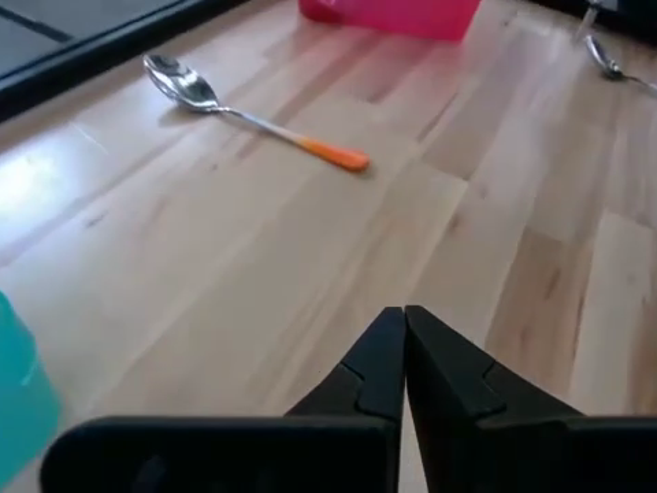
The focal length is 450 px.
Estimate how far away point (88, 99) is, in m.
0.305
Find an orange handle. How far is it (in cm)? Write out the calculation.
Position in the image: (346, 158)
Opposite edges: (303, 147), (369, 165)
Apparent size = sqrt((369 - 303)^2 + (165 - 147)^2) = 68 px
Physical size: about 4.7 cm
Distance from the camera = focal length * physical size / apparent size = 450 * 4.7 / 68 = 31.1 cm
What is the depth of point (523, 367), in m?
0.215
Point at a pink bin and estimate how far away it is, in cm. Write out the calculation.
Position in the image: (433, 21)
Opposite edges: (312, 20), (471, 20)
Apparent size = 471 - 312 = 159 px
Physical size: about 15.4 cm
Distance from the camera = focal length * physical size / apparent size = 450 * 15.4 / 159 = 43.6 cm
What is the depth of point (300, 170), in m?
0.287
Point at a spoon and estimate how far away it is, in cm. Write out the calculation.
Position in the image: (179, 82)
Opposite edges: (143, 65), (356, 172)
Apparent size = sqrt((356 - 143)^2 + (172 - 65)^2) = 238 px
Physical size: about 16.7 cm
Distance from the camera = focal length * physical size / apparent size = 450 * 16.7 / 238 = 31.6 cm
